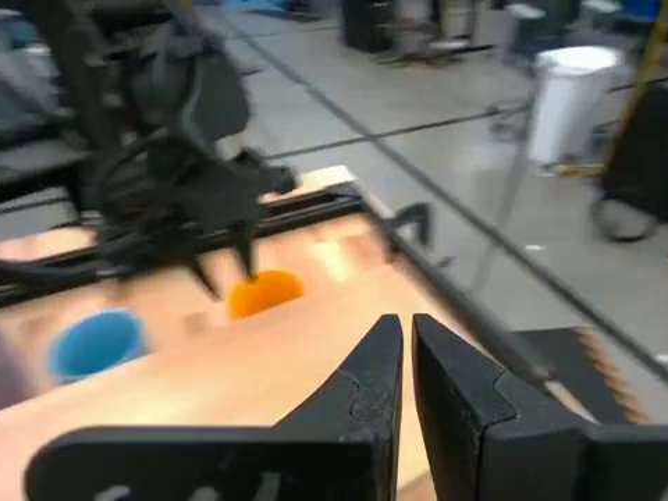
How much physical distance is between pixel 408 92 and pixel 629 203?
7.332 ft

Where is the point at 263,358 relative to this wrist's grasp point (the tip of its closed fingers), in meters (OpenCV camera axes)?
(-0.076, 0.070, 0.270)

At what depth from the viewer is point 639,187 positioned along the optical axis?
2.164 metres

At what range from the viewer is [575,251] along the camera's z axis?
202.6 centimetres

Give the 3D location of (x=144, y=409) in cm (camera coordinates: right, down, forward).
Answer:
(-14.1, 11.9, 34.4)

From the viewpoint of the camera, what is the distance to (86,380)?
36.9 centimetres

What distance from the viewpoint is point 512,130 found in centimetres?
317.2

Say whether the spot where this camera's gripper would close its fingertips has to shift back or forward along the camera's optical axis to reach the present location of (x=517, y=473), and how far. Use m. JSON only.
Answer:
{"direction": "back", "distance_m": 0.061}

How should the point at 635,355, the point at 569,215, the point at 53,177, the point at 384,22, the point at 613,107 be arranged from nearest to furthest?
the point at 53,177 → the point at 635,355 → the point at 569,215 → the point at 613,107 → the point at 384,22

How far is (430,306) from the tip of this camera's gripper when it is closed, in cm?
32.3

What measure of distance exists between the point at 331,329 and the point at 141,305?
0.358 metres

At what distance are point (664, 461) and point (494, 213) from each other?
243.8 cm

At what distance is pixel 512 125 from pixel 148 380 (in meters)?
3.384

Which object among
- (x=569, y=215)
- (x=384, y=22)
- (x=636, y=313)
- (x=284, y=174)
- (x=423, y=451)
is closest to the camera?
(x=423, y=451)

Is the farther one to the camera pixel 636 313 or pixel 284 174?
pixel 636 313

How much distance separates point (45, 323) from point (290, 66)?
4.392 metres

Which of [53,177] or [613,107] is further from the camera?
[613,107]

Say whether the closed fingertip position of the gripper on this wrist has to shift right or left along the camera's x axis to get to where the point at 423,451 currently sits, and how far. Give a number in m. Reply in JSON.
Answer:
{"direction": "right", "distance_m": 0.044}

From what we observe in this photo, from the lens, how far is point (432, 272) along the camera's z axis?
2.034 feet

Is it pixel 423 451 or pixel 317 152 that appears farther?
pixel 317 152

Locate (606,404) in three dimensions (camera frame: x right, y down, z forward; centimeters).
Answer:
(86.5, 48.9, 136.4)

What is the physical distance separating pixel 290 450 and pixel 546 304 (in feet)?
6.367

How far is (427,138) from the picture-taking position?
10.248 feet

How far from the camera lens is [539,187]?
99.38 inches

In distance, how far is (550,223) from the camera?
2.218 meters

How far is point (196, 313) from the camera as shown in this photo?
2.053ft

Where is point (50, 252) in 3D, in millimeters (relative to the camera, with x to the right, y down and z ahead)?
(-453, 3, 754)
